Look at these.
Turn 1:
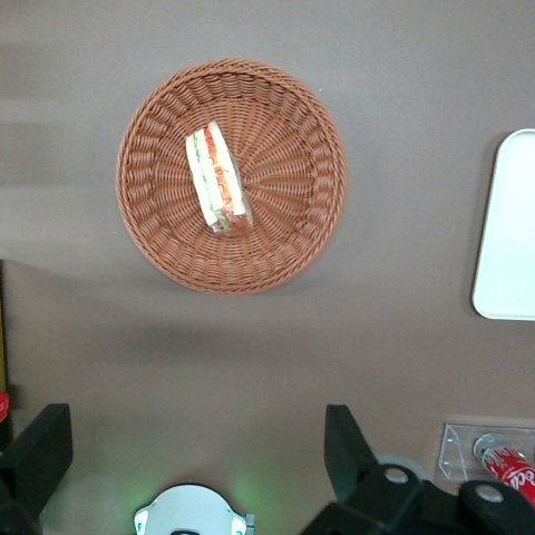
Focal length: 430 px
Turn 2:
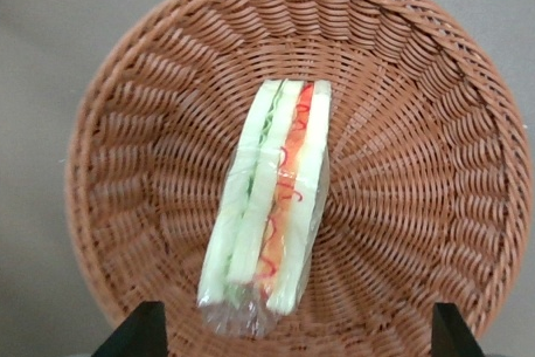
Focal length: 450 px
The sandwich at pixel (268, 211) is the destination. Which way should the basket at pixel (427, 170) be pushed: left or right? left
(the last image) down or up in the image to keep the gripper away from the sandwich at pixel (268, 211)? down
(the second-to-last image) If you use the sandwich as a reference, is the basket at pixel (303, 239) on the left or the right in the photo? right
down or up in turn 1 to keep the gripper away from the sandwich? down
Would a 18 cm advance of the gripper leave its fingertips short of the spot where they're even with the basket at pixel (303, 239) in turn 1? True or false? True.
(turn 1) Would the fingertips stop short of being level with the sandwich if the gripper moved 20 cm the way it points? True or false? True.
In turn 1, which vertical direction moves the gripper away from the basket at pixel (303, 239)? down
